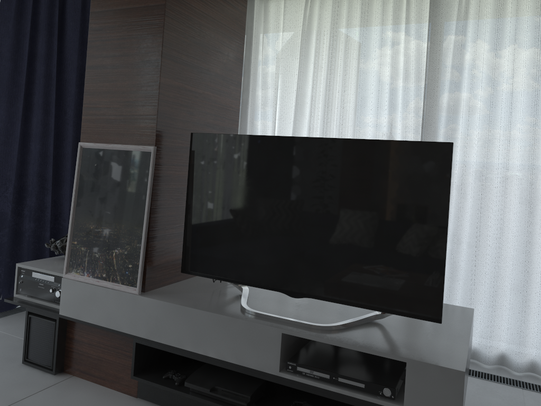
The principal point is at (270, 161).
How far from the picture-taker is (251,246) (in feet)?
7.11

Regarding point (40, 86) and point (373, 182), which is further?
point (40, 86)

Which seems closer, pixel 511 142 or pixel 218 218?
pixel 218 218

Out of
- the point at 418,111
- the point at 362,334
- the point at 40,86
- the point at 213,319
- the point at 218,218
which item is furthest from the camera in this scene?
the point at 40,86

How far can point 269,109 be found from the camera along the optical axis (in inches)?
145

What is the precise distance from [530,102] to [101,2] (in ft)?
8.37

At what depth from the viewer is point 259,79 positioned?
147 inches

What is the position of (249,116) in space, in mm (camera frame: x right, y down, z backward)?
(-169, -358, -3694)

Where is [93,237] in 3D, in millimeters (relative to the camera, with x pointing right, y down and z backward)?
(-893, 381, -2350)

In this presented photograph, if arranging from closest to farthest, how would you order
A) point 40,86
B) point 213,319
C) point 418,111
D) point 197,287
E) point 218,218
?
point 213,319 < point 218,218 < point 197,287 < point 418,111 < point 40,86

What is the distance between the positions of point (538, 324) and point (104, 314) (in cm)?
251

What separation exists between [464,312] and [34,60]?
3.32m

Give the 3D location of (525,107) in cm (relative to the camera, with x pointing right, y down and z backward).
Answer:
(159, -34, -291)

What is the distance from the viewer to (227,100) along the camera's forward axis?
283 cm

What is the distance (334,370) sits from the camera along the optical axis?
5.89 feet

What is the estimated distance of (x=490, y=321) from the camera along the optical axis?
290cm

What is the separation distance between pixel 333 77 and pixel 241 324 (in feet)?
6.76

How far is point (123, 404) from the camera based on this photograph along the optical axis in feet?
7.10

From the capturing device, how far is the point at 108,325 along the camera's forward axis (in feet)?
7.39

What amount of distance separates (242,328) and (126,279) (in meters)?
0.66

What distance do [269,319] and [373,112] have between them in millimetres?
1864

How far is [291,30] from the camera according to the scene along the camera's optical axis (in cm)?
361

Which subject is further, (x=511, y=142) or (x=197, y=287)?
(x=511, y=142)
